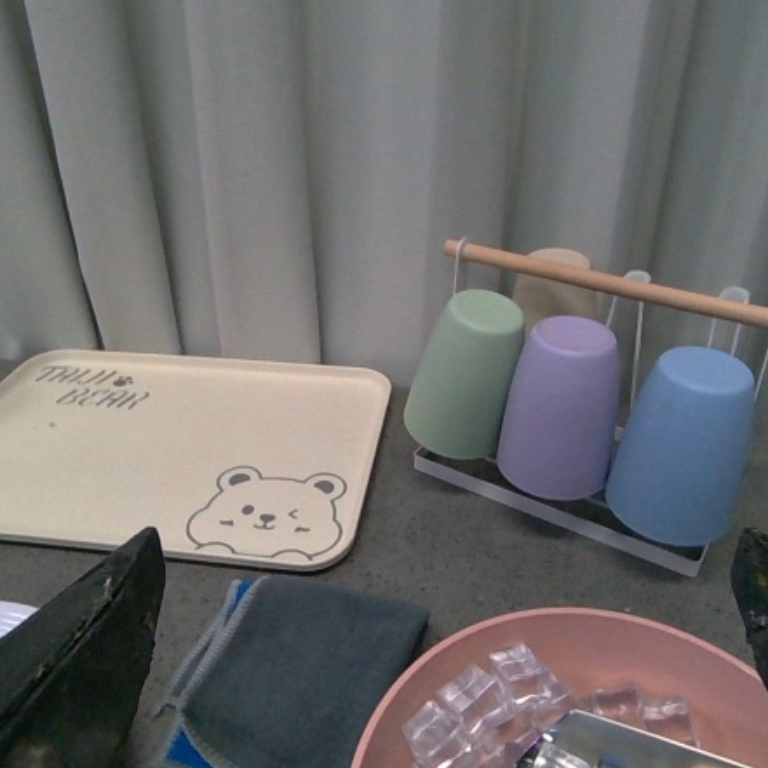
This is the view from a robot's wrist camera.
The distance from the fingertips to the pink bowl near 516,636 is 245 millimeters.
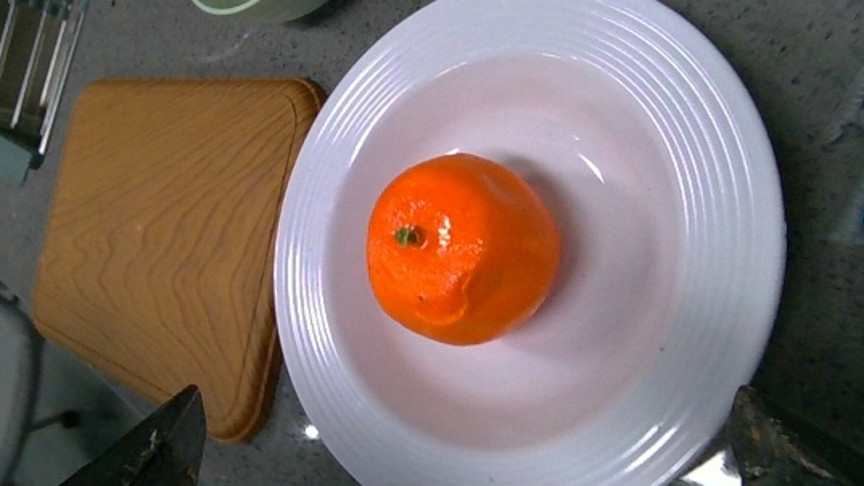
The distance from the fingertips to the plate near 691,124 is 154 millimeters.
